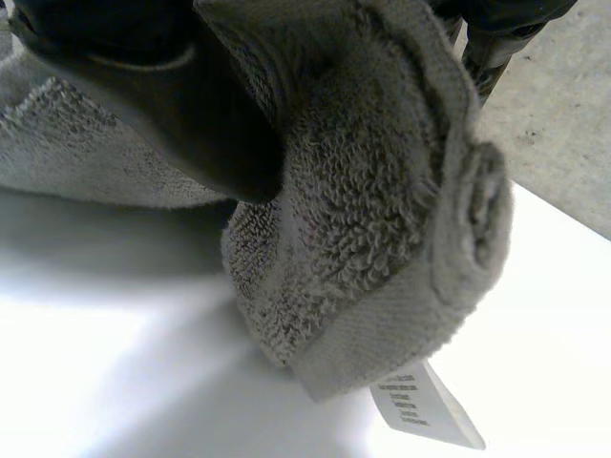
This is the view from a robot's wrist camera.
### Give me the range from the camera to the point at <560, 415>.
Approximately 28.5 cm.

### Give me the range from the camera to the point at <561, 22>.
Approximately 55.0 cm.

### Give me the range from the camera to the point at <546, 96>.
Approximately 58.2 cm.

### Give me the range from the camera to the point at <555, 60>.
Approximately 56.5 cm.

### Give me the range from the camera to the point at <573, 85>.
Approximately 55.9 cm.

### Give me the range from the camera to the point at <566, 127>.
Approximately 57.5 cm.

